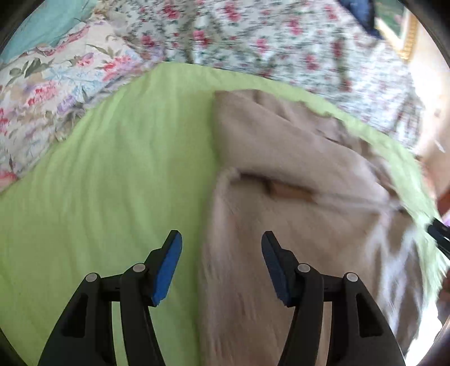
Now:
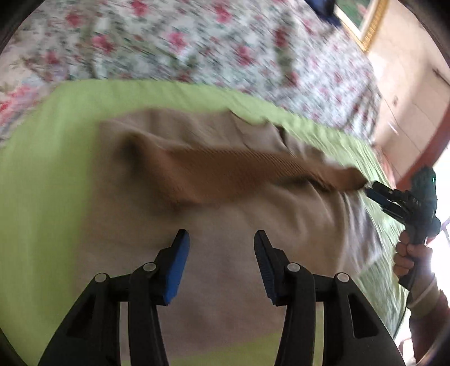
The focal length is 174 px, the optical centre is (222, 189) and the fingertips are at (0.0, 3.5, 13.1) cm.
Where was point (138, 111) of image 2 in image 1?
[242, 90]
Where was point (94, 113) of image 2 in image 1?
[202, 87]
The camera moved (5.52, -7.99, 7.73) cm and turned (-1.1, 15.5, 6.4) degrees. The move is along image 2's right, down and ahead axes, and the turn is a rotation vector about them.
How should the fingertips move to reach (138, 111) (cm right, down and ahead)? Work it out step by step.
Match in image 1: (242, 90)
Lens distortion: too large to triangulate
Estimated depth ≈ 19.0 cm
Right of the camera ≈ -10.9 cm
Down from the camera ≈ -10.0 cm
Offset = (right, down, depth) - fingertips = (-10.9, -10.0, 19.0) - (0.0, 3.5, 13.1) = (-10.9, -13.5, 5.9) cm
Between the fingers? no
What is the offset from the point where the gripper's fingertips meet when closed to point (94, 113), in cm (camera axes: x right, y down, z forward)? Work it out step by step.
Match in image 1: (202, 87)
Lens distortion: too large to triangulate
Estimated depth ≈ 19.0 cm
Right of the camera ≈ -19.2 cm
Down from the camera ≈ -11.4 cm
Offset = (right, down, depth) - fingertips = (-19.2, -11.4, 19.0) - (0.0, 3.5, 13.1) = (-19.2, -14.9, 5.9) cm
Between the fingers? no
